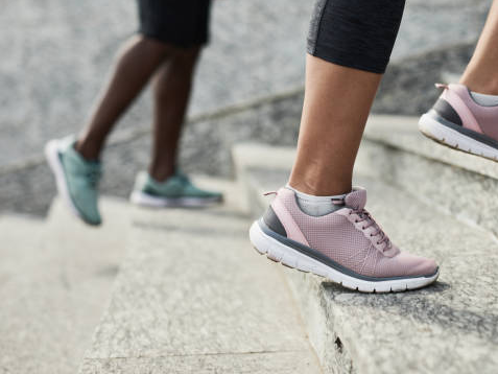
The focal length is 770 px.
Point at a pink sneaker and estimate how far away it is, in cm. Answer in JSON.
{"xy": [339, 244], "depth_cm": 109.2}
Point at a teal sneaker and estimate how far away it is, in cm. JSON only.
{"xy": [170, 192], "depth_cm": 199.9}
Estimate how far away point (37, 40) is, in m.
2.527
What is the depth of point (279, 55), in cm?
251.0
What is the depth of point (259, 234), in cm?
110.2
